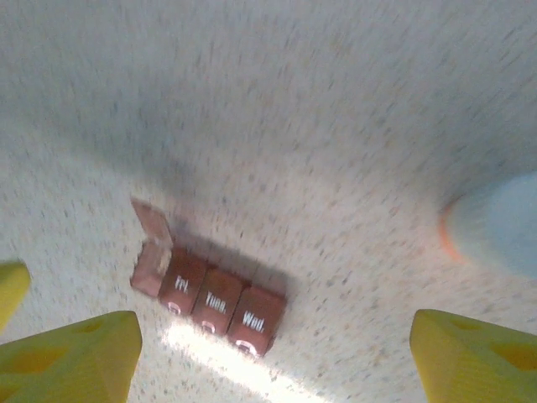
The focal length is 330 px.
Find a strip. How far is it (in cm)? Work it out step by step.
Position in the image: (208, 290)
Edges: (141, 248), (280, 321)
Size in the image = √((280 - 141)² + (321 - 248)²) = 157 px
Real size ≈ 11.4 cm
Distance = focal length · real size / size in the image = 330 · 11.4 / 157 = 24.0 cm
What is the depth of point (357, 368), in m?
0.211
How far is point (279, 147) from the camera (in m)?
0.240
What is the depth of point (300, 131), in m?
0.237
